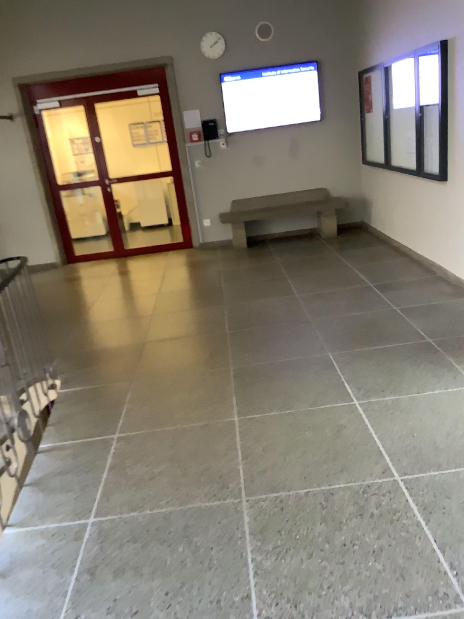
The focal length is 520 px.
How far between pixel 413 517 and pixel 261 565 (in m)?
0.64

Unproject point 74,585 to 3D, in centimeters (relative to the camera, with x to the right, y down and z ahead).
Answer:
(-59, 107, 197)

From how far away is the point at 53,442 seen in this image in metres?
2.92

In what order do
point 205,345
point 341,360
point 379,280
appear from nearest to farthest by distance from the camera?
point 341,360
point 205,345
point 379,280

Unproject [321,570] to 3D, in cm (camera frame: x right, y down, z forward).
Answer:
(33, 97, 188)

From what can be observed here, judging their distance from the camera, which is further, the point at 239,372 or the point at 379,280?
the point at 379,280

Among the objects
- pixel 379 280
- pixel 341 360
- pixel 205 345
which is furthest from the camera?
pixel 379 280

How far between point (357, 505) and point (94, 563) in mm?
1094

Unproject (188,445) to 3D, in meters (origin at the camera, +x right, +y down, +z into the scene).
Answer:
(-0.23, 0.76, 2.76)

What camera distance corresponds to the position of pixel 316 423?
2793 millimetres

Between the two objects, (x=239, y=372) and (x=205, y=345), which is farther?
(x=205, y=345)

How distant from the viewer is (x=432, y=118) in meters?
4.47

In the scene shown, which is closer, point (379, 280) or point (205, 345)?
point (205, 345)

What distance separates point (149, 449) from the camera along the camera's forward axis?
2756 mm

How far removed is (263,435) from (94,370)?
5.23ft

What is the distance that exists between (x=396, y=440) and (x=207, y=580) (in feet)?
3.79

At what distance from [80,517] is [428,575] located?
1456 mm

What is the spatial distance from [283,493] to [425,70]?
389cm

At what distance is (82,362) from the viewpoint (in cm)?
395

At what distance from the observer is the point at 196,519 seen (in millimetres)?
2213

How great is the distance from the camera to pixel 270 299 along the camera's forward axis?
481cm

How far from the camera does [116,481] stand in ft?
8.31

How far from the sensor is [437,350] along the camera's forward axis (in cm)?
341
